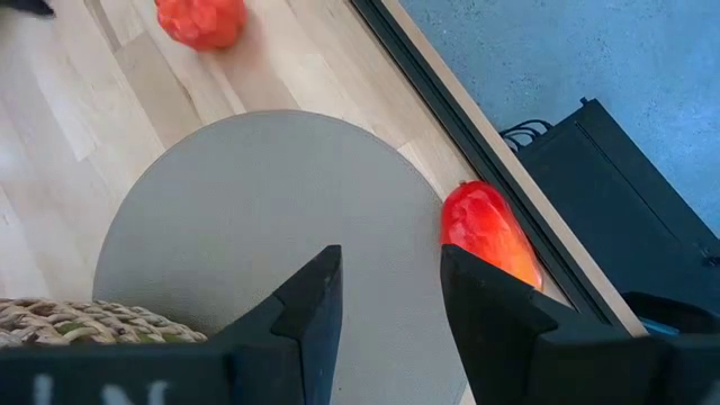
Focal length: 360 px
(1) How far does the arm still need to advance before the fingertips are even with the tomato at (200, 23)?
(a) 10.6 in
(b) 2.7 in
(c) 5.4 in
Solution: (a)
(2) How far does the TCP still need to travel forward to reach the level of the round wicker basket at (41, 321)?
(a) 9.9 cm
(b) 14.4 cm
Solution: (a)
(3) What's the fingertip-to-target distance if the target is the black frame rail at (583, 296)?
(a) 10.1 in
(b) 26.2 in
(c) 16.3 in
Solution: (a)
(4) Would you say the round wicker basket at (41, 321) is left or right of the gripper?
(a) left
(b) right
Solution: (a)
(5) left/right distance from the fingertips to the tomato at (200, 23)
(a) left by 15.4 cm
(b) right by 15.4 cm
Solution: (a)
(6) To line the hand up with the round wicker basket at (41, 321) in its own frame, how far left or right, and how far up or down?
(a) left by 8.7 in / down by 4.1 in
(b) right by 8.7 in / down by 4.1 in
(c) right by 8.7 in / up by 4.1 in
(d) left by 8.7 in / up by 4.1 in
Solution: (a)
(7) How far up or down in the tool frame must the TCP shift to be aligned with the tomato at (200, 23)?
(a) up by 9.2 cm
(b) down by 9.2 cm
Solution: (a)
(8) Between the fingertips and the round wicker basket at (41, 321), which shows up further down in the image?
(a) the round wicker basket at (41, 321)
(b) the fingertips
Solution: (a)
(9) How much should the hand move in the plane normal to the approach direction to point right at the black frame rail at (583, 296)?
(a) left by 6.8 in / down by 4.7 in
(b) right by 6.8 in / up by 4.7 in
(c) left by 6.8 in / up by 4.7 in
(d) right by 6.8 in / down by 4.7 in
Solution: (d)
